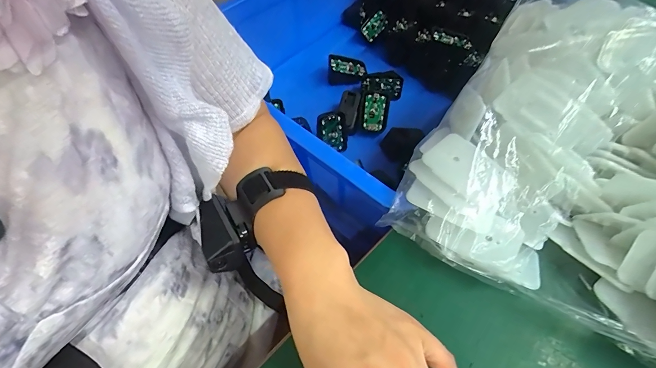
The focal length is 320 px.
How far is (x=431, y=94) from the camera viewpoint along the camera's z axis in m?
0.538

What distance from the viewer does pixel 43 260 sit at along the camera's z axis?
0.149 meters

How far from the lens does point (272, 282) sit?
0.403m

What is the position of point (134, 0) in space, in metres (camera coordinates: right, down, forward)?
(-0.096, -0.091, 0.160)

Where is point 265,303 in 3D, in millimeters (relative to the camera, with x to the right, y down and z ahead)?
(-73, 140, 376)

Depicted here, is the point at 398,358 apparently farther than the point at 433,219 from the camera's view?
No

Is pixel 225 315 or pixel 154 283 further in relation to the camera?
pixel 225 315

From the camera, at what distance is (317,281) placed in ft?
0.713

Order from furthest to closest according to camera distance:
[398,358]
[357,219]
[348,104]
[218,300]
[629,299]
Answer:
[348,104], [357,219], [218,300], [629,299], [398,358]

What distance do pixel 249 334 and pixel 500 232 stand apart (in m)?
0.283

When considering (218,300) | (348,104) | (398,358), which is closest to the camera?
(398,358)

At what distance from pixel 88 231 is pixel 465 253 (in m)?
0.248

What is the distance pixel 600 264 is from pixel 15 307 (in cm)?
35.9

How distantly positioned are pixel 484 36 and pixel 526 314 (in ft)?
1.376

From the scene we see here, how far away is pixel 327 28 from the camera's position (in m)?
0.704

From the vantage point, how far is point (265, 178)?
264 mm

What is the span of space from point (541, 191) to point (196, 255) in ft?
0.996

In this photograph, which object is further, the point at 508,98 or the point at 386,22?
the point at 386,22

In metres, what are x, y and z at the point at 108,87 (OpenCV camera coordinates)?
(-0.117, -0.051, 0.171)

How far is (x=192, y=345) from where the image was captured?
28.7 cm

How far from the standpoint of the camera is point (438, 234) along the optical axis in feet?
0.847

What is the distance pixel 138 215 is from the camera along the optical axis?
0.194 meters

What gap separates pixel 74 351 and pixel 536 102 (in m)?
0.389
